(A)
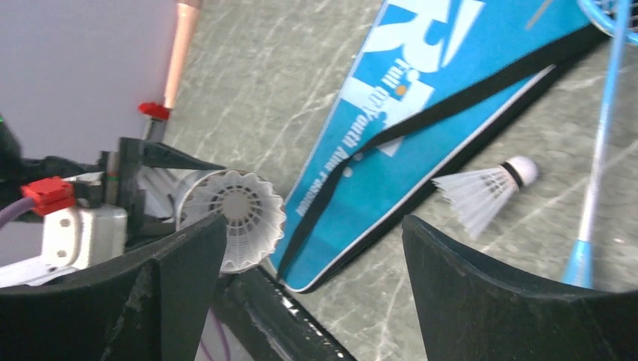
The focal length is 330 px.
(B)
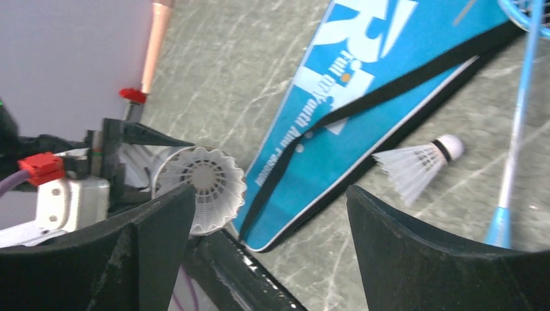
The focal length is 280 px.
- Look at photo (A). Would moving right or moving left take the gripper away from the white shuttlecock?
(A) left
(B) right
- (A) left
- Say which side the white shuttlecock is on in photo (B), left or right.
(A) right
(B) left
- (A) right
